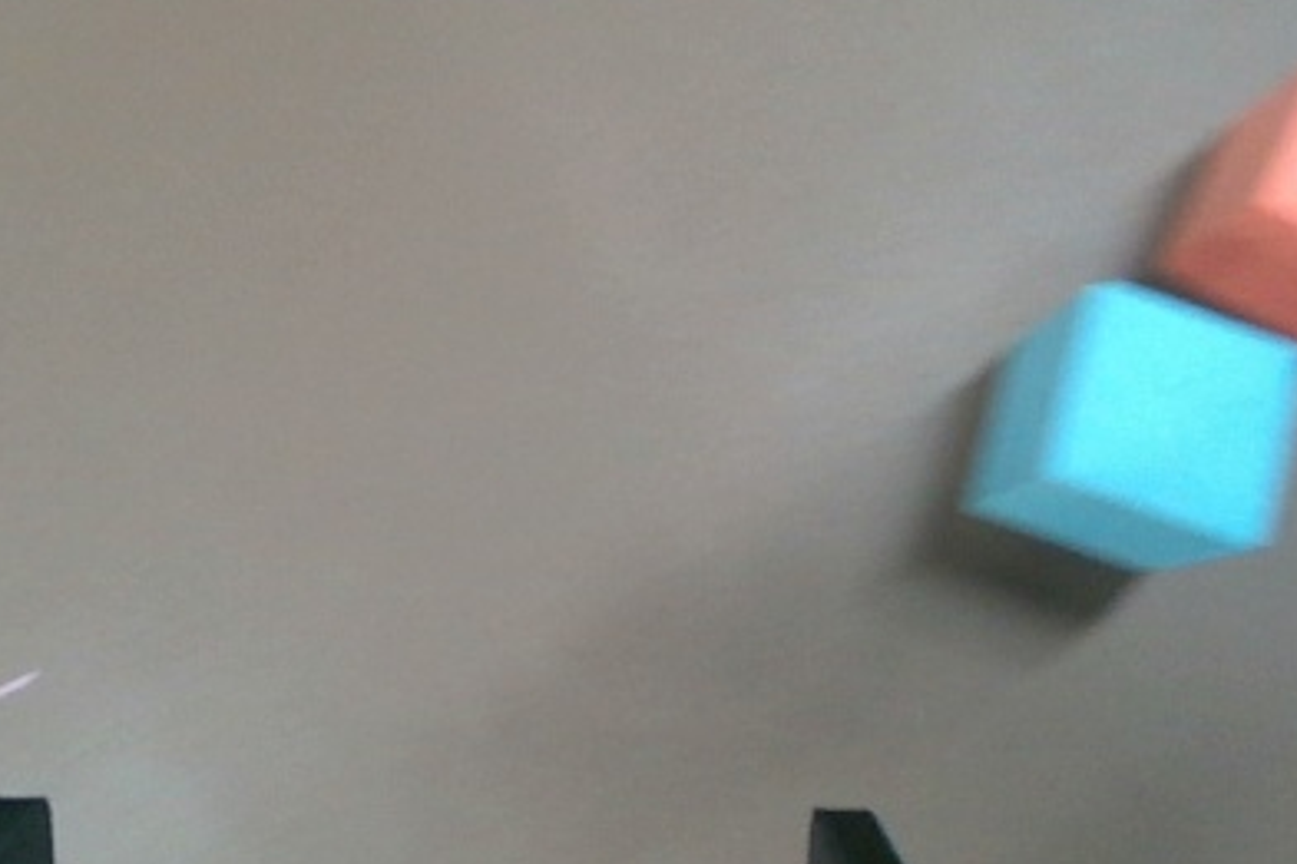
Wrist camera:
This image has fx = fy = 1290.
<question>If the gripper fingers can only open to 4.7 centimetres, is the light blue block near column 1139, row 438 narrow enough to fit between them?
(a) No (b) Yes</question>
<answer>a</answer>
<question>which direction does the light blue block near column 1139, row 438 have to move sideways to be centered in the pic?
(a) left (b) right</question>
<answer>a</answer>
